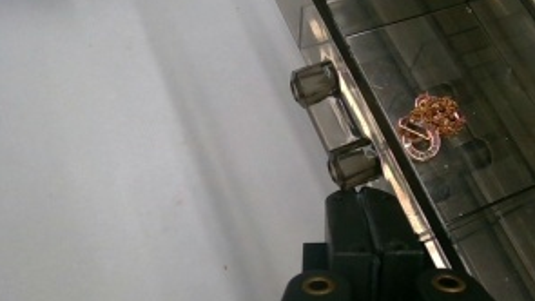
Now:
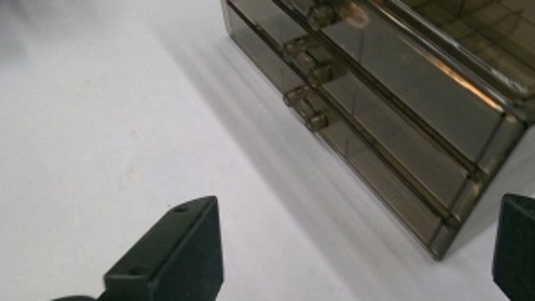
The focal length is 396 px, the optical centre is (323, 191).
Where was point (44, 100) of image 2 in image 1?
[72, 62]
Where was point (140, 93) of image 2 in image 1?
[200, 75]
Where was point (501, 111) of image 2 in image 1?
moved
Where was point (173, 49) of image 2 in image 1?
[247, 10]
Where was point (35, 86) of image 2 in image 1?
[61, 35]
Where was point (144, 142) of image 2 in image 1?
[200, 157]
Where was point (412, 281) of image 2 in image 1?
out of view
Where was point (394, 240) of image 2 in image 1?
out of view
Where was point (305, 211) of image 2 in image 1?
out of view
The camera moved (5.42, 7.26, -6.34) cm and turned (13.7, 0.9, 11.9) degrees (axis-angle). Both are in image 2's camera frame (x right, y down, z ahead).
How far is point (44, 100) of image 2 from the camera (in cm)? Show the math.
Same point in image 1: (72, 62)
Lens distortion: small
With the camera's turn undone = (72, 62) rotated by (-13.7, -0.9, -11.9) degrees = (60, 212)
Disparity in y = 212 - 100 = 112 px
Pixels from centre = 212 - 191 = 21 px
Depth = (focal length × move down - pixels from centre × move ahead) / disparity = (396 × 7.26 - 21 × (-6.34)) / 112 = (2874.96 - (-133.14)) / 112 = 3008.1 / 112 = 26.9 cm
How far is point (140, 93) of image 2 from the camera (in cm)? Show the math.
Same point in image 1: (200, 75)
Lens distortion: small
With the camera's turn undone = (200, 75) rotated by (-13.7, -0.9, -11.9) degrees = (186, 199)
Disparity in y = 199 - 93 = 106 px
Pixels from centre = 199 - 191 = 8 px
Depth = (focal length × move down - pixels from centre × move ahead) / disparity = (396 × 7.26 - 8 × (-6.34)) / 106 = (2874.96 - (-50.72)) / 106 = 2925.68 / 106 = 27.6 cm
